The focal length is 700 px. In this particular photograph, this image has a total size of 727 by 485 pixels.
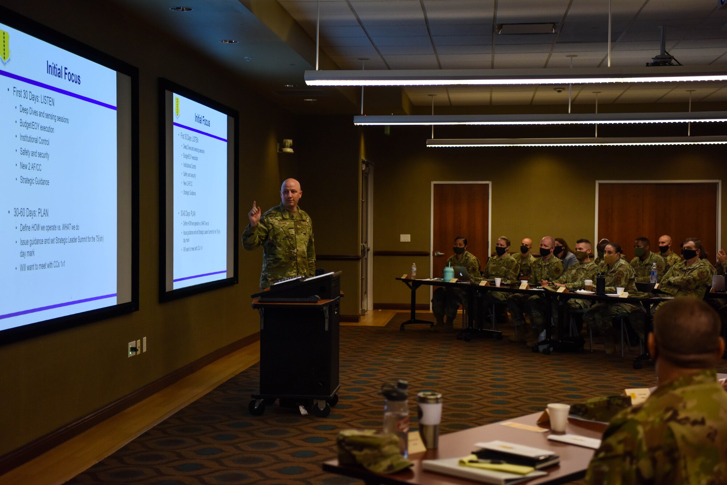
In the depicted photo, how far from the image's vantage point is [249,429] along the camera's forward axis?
16.0 feet

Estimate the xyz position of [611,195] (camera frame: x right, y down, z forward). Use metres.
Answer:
(4.46, -0.85, 12.56)

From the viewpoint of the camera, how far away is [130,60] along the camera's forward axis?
5547 millimetres

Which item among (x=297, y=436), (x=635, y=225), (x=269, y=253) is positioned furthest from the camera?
(x=635, y=225)

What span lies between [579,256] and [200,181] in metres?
4.89

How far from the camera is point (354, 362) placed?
7508mm

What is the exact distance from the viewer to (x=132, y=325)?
5.56 metres

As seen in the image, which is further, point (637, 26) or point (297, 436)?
point (637, 26)

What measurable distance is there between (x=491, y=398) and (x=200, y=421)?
2.38 metres

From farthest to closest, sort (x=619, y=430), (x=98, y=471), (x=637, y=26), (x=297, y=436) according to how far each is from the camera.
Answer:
(x=637, y=26), (x=297, y=436), (x=98, y=471), (x=619, y=430)

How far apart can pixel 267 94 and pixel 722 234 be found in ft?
27.4

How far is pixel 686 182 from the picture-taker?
12.4 m

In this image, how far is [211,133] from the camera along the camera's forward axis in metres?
7.18

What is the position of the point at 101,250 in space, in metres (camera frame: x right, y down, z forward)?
(-1.89, 0.06, 5.05)

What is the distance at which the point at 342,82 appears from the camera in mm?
6031

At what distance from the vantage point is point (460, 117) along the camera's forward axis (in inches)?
356

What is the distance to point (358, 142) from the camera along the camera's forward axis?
10852 mm

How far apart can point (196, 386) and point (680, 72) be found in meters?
4.86

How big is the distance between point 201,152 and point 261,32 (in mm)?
1500

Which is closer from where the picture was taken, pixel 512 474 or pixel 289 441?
pixel 512 474

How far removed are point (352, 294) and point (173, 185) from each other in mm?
5089

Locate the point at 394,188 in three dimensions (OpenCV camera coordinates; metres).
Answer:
(0.57, -1.00, 12.98)

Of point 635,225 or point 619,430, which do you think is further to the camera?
point 635,225
